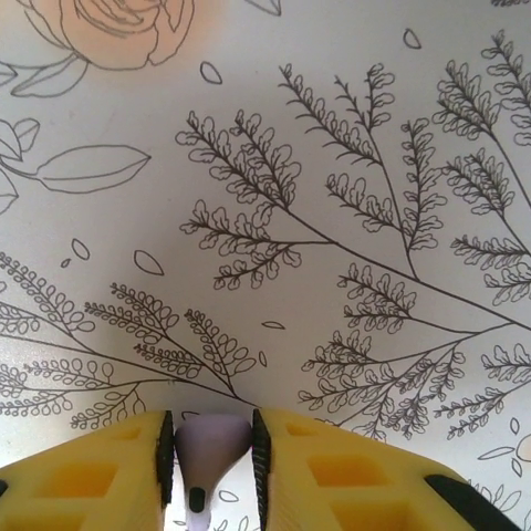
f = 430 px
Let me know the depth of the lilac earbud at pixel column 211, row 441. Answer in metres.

about 0.092 meters

